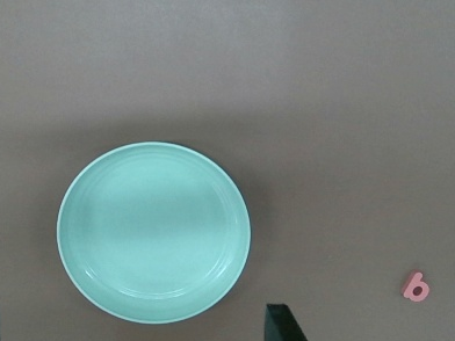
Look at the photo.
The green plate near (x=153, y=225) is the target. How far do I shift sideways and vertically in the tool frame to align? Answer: Move the gripper 0.2 centimetres right and 5.2 centimetres down.
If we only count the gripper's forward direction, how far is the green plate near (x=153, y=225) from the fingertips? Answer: The green plate near (x=153, y=225): 31.2 centimetres.
